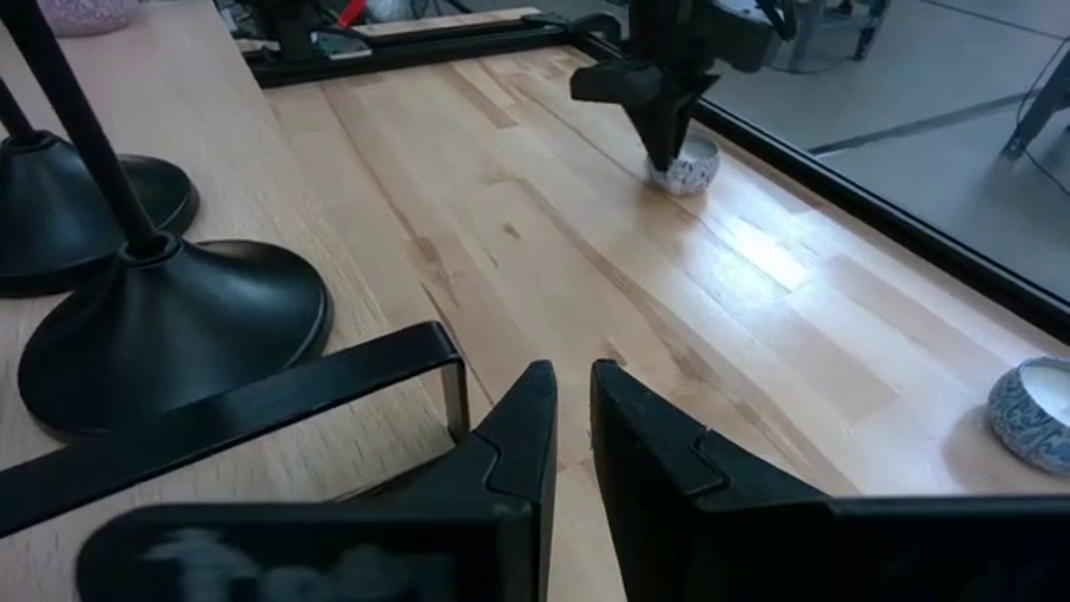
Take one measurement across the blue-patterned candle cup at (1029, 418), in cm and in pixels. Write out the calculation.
True size: about 5.6 cm
Edge pixels: (1029, 360), (1029, 462)
Apparent size = 462 - 360 = 102 px
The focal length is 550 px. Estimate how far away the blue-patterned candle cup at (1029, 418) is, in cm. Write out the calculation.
Depth = focal length * true size / apparent size = 550 * 5.6 / 102 = 30.2 cm
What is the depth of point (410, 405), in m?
0.129
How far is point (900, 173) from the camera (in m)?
2.293
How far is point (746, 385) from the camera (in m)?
0.325
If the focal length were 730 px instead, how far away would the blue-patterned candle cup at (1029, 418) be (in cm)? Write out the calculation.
Depth = focal length * true size / apparent size = 730 * 5.6 / 102 = 40.1 cm
